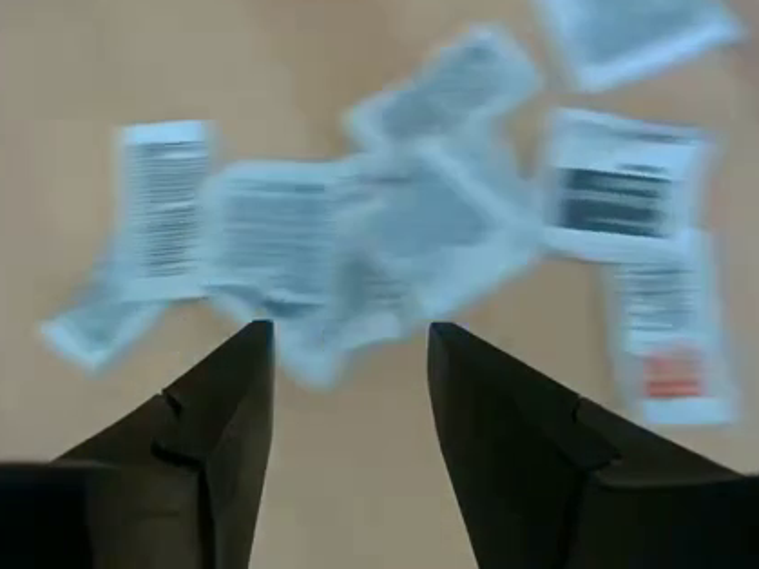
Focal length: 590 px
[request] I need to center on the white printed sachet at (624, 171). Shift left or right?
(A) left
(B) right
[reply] B
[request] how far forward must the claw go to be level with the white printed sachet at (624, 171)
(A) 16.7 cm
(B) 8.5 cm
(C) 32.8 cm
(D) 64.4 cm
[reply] B
